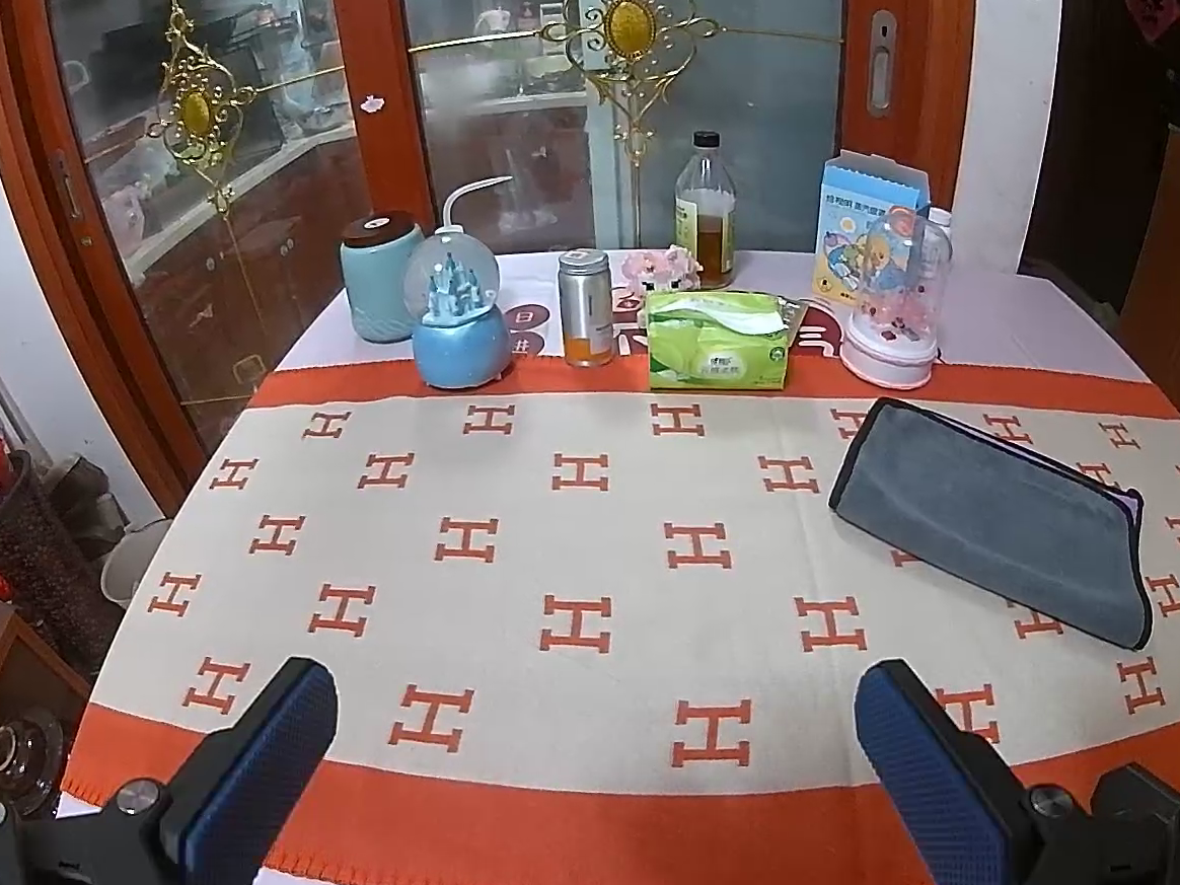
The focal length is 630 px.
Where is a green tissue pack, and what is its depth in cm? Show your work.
Position in the image: (708, 339)
Edge pixels: (647, 339), (789, 340)
Size in pixels = √((789 − 647)² + (340 − 339)²) = 142 px
Physical size ≈ 13.4 cm
Distance from the camera = focal length × physical size / size in pixels = 630 × 13.4 / 142 = 59.5 cm
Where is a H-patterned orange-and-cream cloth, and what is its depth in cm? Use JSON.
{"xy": [590, 608], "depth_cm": 42.6}
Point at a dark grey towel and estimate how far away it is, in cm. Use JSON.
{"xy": [996, 512], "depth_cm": 44.5}
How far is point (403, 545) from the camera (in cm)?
47.5
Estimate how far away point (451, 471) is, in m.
0.535
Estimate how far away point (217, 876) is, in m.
0.063
